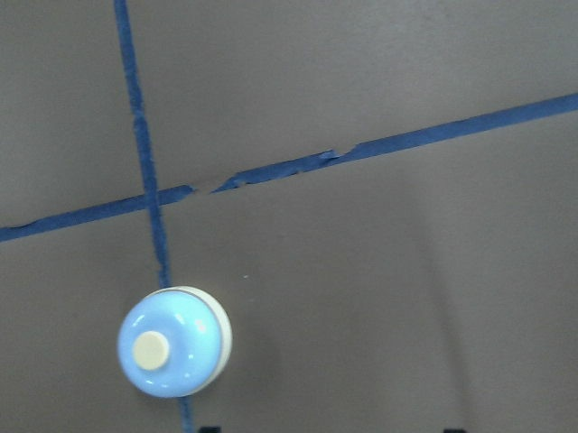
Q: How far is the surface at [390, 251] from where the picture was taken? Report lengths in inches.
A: 9.9
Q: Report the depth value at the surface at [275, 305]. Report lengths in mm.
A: 257
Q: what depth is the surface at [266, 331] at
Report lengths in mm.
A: 256
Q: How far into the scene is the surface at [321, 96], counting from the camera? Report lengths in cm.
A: 26.9
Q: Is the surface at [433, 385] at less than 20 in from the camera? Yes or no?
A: yes
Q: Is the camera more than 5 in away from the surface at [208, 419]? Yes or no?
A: yes
